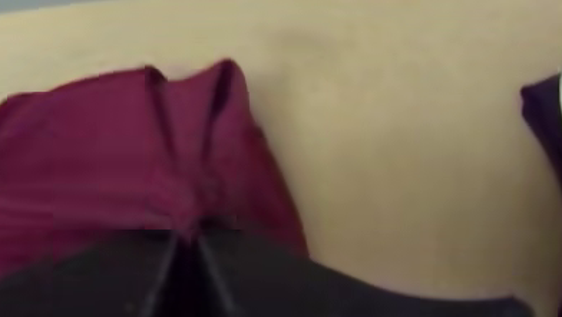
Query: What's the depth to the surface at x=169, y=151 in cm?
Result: 18.9 cm
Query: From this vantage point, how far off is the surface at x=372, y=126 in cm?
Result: 22.0 cm
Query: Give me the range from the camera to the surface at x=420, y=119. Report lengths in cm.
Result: 22.3 cm
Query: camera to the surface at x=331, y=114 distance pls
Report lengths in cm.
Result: 22.2 cm
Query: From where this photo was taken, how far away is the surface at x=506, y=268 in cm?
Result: 19.0 cm
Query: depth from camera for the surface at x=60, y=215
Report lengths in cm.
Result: 17.9 cm
